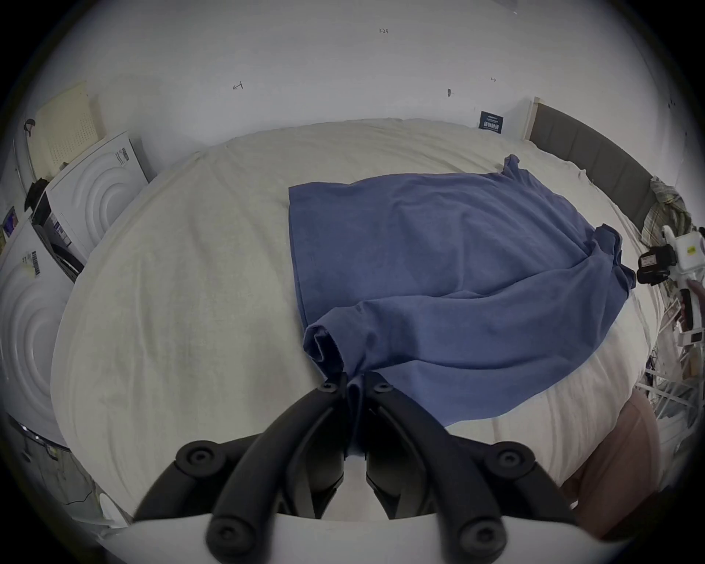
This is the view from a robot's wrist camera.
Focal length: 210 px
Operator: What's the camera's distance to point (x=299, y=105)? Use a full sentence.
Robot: The estimated depth of point (x=299, y=105) from the camera is 0.687 metres.
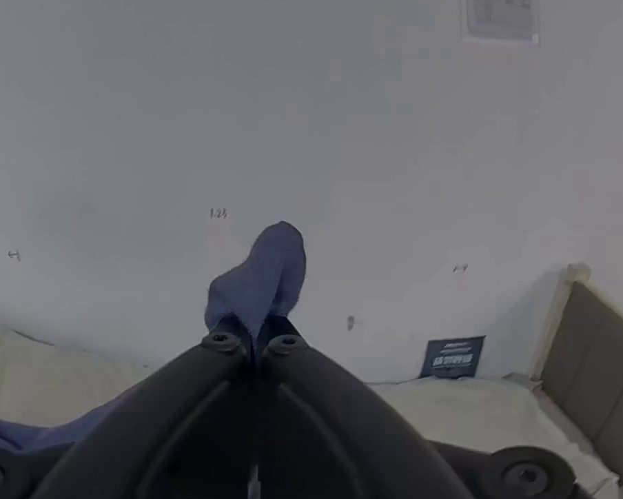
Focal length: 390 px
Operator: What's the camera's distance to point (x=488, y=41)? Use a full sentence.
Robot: The estimated depth of point (x=488, y=41) from the camera is 0.774 metres.
